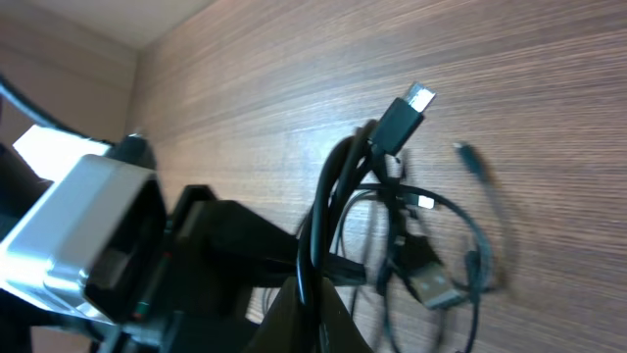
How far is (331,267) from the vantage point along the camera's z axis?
0.486ft

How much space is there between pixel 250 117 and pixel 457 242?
33.6cm

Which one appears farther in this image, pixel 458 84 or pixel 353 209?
pixel 353 209

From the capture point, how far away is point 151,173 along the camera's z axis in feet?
0.340

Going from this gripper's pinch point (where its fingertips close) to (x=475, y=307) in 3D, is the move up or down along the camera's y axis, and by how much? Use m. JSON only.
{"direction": "down", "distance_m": 0.069}

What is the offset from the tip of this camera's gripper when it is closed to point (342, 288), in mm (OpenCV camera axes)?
(34, 83, 236)

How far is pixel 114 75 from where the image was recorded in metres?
0.817

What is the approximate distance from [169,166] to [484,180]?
1.862 feet

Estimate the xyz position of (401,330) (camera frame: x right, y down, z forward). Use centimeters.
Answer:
(8.2, 14.0, 28.5)

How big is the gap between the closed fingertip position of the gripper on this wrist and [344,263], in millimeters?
59

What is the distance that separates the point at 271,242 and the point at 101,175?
0.080m

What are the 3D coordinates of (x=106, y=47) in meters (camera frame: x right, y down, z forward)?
(-0.522, -0.328, 0.805)

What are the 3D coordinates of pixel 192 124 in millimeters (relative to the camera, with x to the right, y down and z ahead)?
(-222, -98, 598)

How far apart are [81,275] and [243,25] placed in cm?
53.5

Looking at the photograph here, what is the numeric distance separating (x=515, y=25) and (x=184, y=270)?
30.4 cm

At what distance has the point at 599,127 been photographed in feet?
0.709

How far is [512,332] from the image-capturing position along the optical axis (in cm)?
23.1

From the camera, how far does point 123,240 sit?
0.322ft

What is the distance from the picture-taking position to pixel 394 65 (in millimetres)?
329

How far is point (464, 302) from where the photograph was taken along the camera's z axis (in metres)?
0.255

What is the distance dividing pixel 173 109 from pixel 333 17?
1.365 feet

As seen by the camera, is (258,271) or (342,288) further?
(342,288)

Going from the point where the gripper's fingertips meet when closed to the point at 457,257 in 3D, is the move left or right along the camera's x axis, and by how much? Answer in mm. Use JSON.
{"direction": "right", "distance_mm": 122}

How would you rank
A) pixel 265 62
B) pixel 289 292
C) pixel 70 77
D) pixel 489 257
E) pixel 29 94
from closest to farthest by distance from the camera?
pixel 289 292, pixel 489 257, pixel 265 62, pixel 29 94, pixel 70 77

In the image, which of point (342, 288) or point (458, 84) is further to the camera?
point (342, 288)

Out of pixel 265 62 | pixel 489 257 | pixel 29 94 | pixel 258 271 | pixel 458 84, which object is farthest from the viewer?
pixel 29 94

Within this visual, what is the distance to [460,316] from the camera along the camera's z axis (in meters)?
0.255
